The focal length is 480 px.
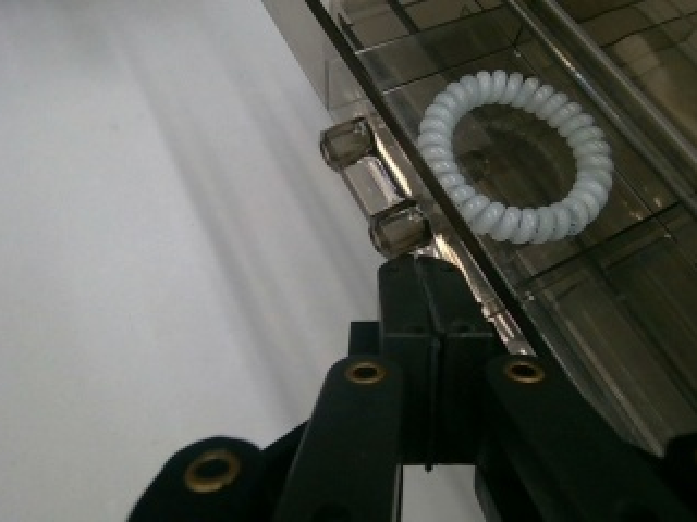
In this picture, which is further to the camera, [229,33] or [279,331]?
[229,33]

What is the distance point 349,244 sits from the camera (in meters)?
0.198

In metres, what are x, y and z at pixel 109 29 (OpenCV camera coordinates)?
(-0.119, -0.116, 0.243)

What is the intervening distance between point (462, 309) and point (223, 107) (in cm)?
18.0

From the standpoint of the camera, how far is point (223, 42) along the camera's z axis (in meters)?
0.242

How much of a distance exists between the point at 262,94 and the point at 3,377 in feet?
0.511

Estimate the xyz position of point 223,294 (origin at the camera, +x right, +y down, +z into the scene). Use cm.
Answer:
(-4.8, 1.3, 18.8)

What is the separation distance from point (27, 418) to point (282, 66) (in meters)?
0.183

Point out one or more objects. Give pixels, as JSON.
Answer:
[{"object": "hair tie", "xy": [517, 157]}, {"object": "clear latch", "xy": [373, 181]}]

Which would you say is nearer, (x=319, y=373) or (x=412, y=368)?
(x=412, y=368)

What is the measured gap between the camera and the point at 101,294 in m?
0.187

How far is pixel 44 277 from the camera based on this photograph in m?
0.189

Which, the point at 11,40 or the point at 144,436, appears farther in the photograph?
the point at 11,40

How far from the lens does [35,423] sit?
16.8 cm

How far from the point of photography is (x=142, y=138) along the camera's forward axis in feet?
0.710

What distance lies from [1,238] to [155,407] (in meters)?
0.096

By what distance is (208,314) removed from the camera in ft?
0.605

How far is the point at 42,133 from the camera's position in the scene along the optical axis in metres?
0.216
